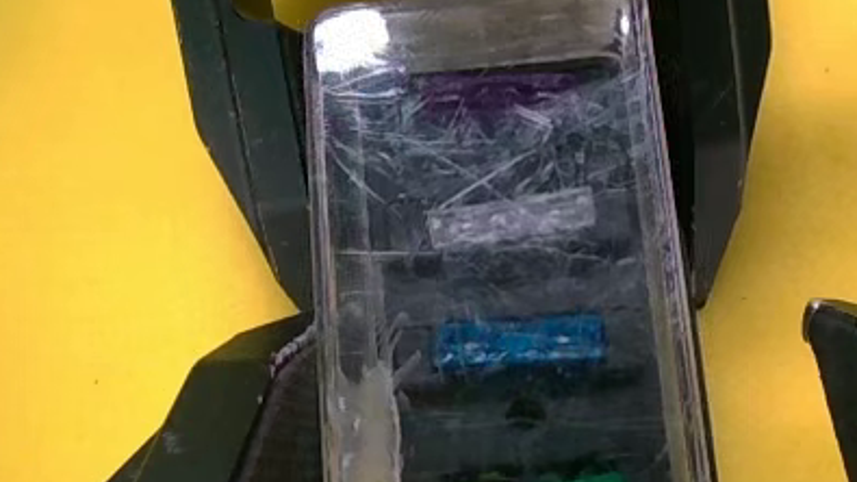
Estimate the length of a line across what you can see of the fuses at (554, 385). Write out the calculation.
Physical span: about 4.2 cm
Edges: (323, 400), (698, 376)
Apparent span = sqrt((698 - 323)^2 + (400 - 376)^2) = 376 px
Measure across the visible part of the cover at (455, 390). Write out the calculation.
Physical span: about 4.2 cm
Edges: (324, 398), (696, 376)
Apparent span = sqrt((696 - 324)^2 + (398 - 376)^2) = 373 px
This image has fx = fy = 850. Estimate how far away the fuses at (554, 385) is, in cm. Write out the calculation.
Distance from the camera = focal length * physical span / apparent span = 850 * 4.2 / 376 = 9.5 cm
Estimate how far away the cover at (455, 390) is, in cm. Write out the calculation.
Distance from the camera = focal length * physical span / apparent span = 850 * 4.2 / 373 = 9.6 cm
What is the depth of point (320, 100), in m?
0.103
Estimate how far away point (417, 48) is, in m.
0.104
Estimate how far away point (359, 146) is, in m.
0.102
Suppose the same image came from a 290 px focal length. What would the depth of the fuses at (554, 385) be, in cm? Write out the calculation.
Distance from the camera = focal length * physical span / apparent span = 290 * 4.2 / 376 = 3.2 cm
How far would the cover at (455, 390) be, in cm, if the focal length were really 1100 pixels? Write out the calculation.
Distance from the camera = focal length * physical span / apparent span = 1100 * 4.2 / 373 = 12.4 cm
